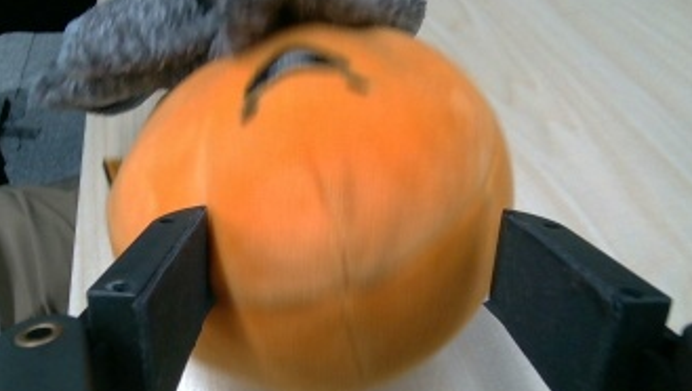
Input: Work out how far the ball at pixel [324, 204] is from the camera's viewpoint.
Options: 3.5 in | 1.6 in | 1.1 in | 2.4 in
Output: 3.5 in
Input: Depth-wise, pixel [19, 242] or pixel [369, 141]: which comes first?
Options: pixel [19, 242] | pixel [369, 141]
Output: pixel [369, 141]
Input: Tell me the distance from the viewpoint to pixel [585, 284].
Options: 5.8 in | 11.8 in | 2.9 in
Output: 2.9 in
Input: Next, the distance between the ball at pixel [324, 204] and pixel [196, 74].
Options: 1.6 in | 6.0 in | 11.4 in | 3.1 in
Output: 3.1 in
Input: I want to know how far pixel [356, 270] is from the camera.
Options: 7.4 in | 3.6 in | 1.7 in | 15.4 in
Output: 3.6 in
